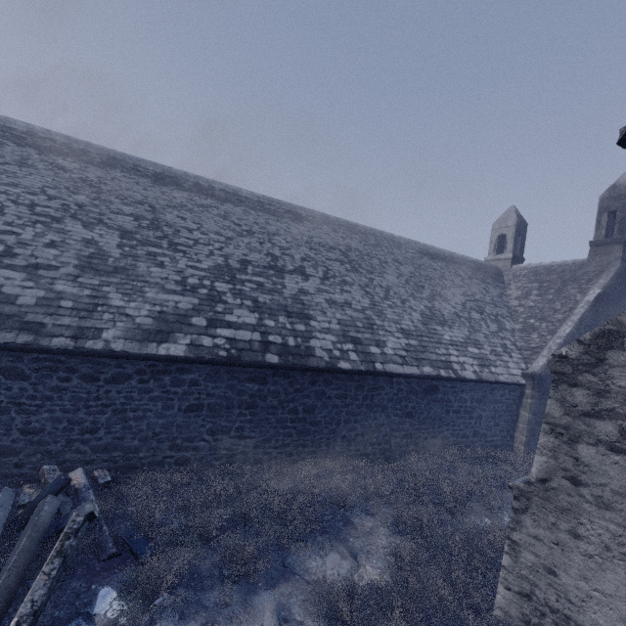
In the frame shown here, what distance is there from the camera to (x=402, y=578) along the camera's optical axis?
4.79 meters

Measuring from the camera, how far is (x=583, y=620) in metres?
3.77

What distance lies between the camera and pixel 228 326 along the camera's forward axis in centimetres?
775

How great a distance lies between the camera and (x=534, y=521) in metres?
4.22

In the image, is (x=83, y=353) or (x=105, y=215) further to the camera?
(x=105, y=215)

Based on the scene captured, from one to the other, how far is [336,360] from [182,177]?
9636mm

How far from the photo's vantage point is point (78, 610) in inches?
154

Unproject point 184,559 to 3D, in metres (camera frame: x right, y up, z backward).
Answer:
(-1.96, -3.77, -4.77)

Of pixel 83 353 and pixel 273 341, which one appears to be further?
pixel 273 341

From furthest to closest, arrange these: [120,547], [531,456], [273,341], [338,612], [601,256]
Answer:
[601,256]
[531,456]
[273,341]
[120,547]
[338,612]

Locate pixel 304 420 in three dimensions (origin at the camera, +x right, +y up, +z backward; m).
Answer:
(-0.22, -2.78, -8.12)

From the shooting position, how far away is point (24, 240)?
23.7ft

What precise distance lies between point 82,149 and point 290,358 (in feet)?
35.0

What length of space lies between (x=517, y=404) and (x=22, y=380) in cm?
1445

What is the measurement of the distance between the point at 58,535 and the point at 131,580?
4.75 feet

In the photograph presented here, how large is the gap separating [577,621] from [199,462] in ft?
21.9

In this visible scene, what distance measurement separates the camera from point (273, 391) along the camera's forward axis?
7730 mm

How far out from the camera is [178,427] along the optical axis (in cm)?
688

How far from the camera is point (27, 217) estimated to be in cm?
778

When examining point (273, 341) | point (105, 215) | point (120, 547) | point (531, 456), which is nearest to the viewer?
point (120, 547)

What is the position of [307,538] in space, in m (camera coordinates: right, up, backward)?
(-0.10, -4.20, -5.83)

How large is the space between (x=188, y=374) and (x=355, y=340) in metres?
4.71

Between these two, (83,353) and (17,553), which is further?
(83,353)
